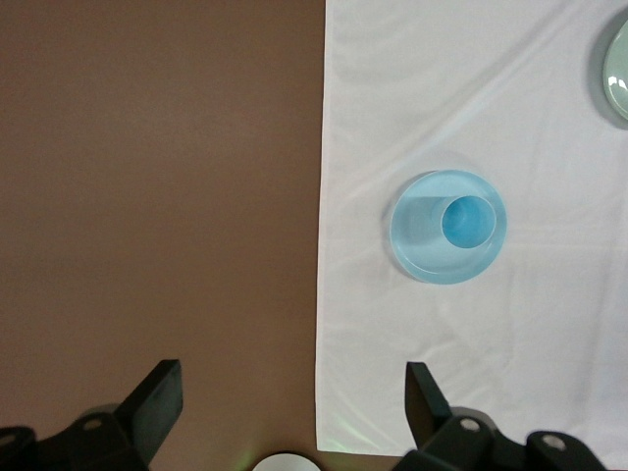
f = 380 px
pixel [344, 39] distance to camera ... 21.9in
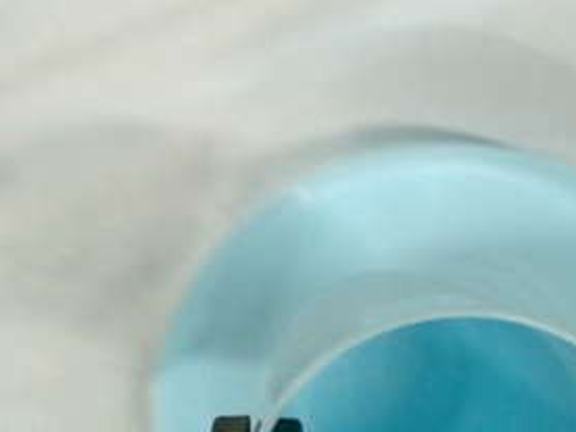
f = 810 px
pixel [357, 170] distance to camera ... 10.2in
